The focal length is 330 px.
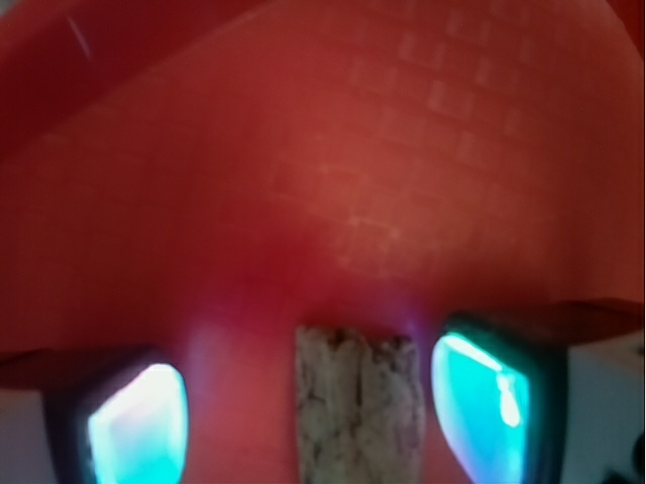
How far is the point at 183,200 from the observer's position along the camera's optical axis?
0.272 ft

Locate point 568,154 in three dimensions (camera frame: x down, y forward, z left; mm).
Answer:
(-25, 84, -71)

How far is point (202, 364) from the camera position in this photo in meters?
0.082

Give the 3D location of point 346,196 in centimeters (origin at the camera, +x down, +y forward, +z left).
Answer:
(-1.3, 8.4, -1.0)

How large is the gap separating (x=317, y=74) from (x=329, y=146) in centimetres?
1.9

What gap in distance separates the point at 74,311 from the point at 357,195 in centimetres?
7.7

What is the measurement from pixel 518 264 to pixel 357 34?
2.88 inches

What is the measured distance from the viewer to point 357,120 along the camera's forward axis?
0.084 m

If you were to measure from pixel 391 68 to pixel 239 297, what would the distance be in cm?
7.1

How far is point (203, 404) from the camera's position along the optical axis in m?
0.082

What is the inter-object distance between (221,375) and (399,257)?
0.175 feet

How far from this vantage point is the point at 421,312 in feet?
0.274

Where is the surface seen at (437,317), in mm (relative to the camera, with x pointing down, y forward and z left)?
(18, 84, -33)

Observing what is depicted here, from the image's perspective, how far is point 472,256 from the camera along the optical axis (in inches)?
3.30

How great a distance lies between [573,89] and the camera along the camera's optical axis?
85 millimetres

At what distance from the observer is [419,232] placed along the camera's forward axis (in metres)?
0.084

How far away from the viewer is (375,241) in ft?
0.274

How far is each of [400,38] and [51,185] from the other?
98 millimetres
